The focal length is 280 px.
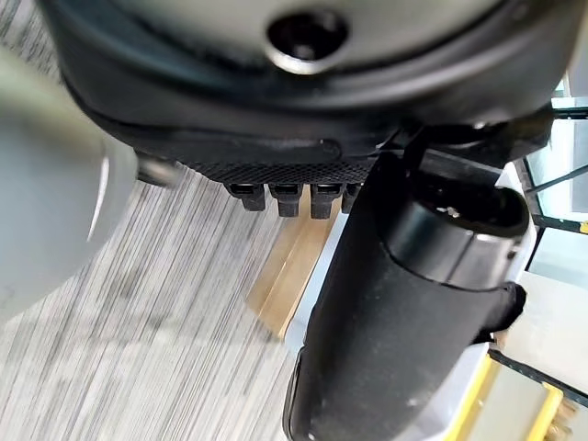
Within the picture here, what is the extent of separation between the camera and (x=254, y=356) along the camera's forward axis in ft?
2.921

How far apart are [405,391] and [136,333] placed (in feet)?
2.324

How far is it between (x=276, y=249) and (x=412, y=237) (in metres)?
0.698

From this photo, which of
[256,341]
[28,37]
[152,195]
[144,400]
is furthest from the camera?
[256,341]

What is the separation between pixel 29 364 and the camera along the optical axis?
0.511 metres

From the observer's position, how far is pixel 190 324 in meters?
0.706

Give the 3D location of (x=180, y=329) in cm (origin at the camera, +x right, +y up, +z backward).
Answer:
(-31.5, -24.1, -69.2)

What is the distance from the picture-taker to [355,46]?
0.043m

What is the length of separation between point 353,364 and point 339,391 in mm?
13

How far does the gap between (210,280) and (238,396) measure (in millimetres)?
458

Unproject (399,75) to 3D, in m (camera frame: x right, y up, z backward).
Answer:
(0.015, 0.025, -0.045)

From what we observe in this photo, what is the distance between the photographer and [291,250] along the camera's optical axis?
709 millimetres

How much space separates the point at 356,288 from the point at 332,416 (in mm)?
49

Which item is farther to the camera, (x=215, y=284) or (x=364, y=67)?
(x=215, y=284)

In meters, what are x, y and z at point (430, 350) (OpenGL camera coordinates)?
(0.030, -0.029, -0.068)

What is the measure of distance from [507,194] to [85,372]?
787 millimetres

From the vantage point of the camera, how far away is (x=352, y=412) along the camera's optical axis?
0.277 ft

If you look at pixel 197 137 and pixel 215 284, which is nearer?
pixel 197 137

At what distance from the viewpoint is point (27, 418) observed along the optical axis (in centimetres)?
53.3

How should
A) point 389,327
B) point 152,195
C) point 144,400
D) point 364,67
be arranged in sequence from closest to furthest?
point 364,67
point 389,327
point 152,195
point 144,400

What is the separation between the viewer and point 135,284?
59.0cm

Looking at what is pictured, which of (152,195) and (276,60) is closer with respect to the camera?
(276,60)

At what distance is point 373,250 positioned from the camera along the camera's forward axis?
0.063 m
